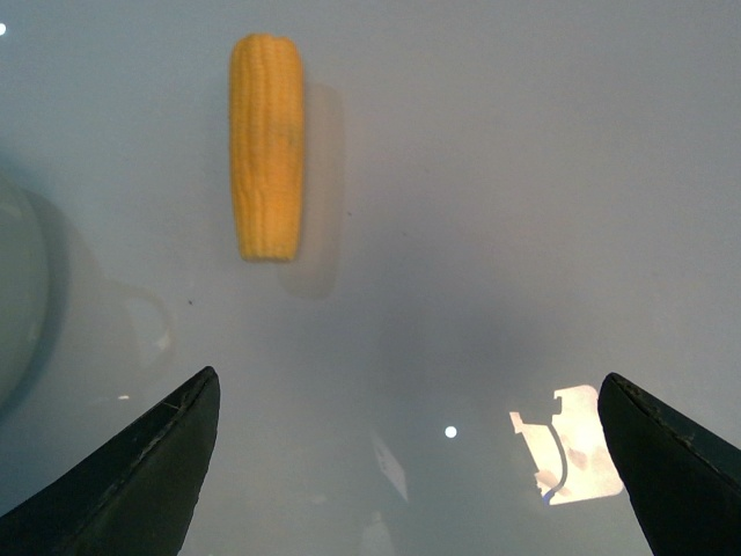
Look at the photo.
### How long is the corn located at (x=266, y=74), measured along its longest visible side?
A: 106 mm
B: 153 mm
B: 153 mm

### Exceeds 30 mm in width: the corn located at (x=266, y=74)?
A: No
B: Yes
B: Yes

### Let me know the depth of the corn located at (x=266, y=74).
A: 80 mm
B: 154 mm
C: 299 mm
C: 299 mm

